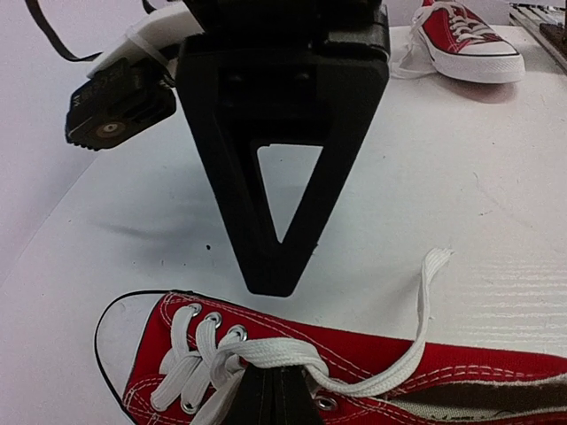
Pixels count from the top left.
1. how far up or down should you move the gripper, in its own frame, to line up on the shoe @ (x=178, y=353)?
2.4 cm down.
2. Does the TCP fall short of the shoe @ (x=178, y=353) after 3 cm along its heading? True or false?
False.
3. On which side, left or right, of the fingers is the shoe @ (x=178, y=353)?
Left.
